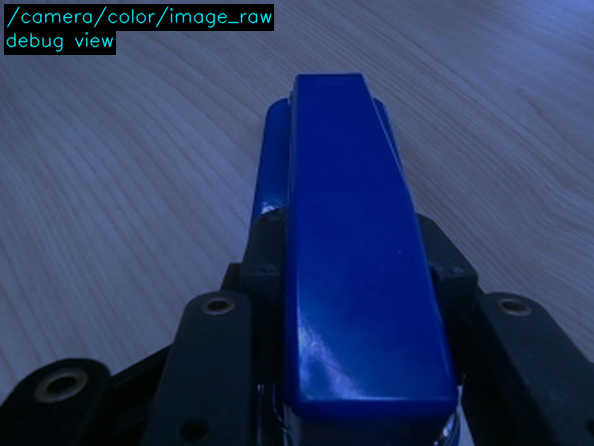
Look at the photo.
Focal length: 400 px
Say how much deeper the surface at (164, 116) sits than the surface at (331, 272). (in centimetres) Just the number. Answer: 10.3
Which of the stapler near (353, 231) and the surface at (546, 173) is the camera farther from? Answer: surface at (546, 173)
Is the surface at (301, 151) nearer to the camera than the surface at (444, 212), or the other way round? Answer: surface at (301, 151)
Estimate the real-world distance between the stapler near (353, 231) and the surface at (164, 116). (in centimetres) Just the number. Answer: 12.8
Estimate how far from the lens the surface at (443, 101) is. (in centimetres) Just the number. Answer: 17.6
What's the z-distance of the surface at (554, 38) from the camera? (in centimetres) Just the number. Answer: 19.9
